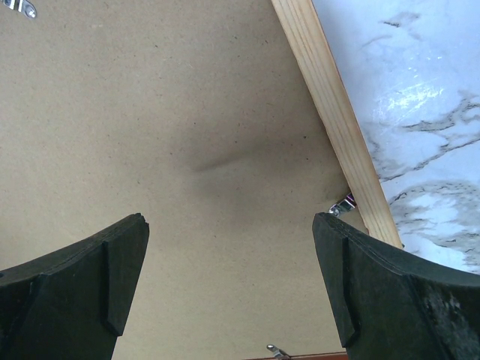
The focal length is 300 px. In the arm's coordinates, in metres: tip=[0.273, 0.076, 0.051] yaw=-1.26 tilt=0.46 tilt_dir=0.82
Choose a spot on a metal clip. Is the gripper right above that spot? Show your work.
Metal clip: pixel (347, 204)
Spot straight below the gripper: (246, 186)
Offset right in the picture ≈ 0.060 m
Offset up in the picture ≈ -0.005 m
Picture right, in the arm's axes = (cos(yaw), sin(yaw)) = (cos(-1.26), sin(-1.26)) = (0.306, -0.952)
Picture up, in the arm's axes = (-sin(yaw), cos(yaw)) = (0.952, 0.306)
Move = offset right × picture right + offset up × picture up = 0.060 × (0.306, -0.952) + (-0.005) × (0.952, 0.306) = (0.014, -0.059) m
Target = tip + move = (0.273, 0.076) + (0.014, -0.059) = (0.287, 0.017) m
Distance to move = √(0.014² + (-0.059)²) = 0.061 m
Lined up (within 0.02 m)? 0.061 ≥ 0.02, so no
